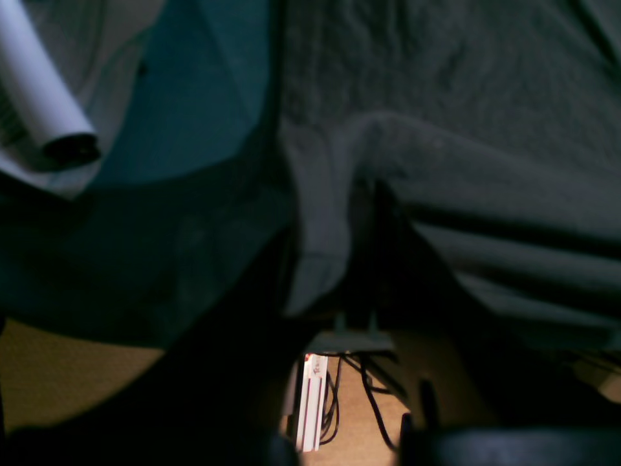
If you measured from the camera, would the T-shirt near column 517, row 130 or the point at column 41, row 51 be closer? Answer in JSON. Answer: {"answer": "point at column 41, row 51"}
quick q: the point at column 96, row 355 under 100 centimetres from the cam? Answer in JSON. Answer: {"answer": true}
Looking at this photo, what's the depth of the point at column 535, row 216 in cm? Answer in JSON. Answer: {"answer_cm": 16.7}
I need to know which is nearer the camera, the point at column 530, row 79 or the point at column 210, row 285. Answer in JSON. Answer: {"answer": "point at column 210, row 285"}
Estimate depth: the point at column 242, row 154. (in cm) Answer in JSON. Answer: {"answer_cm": 15.7}
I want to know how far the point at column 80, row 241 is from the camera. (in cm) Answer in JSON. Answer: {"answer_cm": 14.6}
